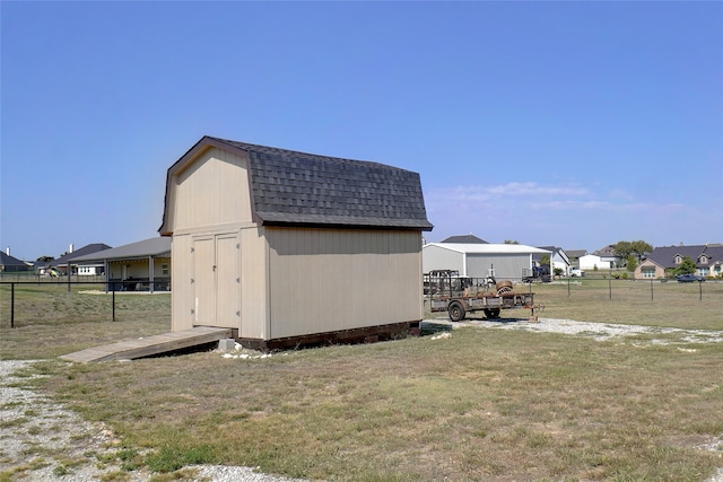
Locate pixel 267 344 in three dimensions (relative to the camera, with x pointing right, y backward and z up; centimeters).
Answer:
(-187, -1136, -206)

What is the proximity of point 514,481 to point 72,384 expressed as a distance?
261 inches

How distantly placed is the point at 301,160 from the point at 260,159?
1118 mm

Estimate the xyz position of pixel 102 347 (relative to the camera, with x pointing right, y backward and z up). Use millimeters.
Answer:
(-5053, -11148, -2069)

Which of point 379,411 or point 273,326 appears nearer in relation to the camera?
point 379,411

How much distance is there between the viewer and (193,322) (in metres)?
13.0

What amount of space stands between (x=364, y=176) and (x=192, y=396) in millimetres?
7668

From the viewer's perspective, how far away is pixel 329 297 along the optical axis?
12.6 meters

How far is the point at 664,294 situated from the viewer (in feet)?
118

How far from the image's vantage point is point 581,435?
18.6ft

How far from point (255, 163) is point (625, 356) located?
814 centimetres

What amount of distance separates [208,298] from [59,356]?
307 centimetres

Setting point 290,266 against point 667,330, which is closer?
point 290,266

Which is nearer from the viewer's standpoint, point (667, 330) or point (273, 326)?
point (273, 326)

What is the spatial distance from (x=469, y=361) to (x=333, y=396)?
11.7 feet

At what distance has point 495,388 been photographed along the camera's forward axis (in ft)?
25.9

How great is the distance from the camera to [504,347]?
12.3 metres

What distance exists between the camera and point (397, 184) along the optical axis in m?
14.6

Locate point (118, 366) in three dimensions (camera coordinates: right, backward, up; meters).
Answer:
(-4.17, -9.79, -2.15)

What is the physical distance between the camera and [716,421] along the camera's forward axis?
19.8ft

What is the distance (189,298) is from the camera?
13.1 m

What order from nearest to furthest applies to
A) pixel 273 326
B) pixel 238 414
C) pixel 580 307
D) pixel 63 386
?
1. pixel 238 414
2. pixel 63 386
3. pixel 273 326
4. pixel 580 307

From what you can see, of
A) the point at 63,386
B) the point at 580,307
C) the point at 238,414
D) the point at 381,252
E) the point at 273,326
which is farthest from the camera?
the point at 580,307
